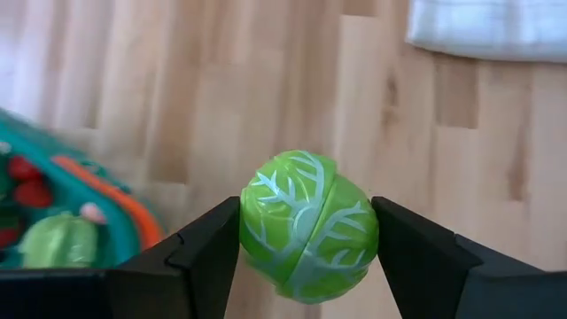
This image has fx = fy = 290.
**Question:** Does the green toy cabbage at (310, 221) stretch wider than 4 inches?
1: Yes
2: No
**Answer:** 2: No

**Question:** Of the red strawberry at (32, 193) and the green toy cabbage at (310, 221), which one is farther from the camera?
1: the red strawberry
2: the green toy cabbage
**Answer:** 1: the red strawberry

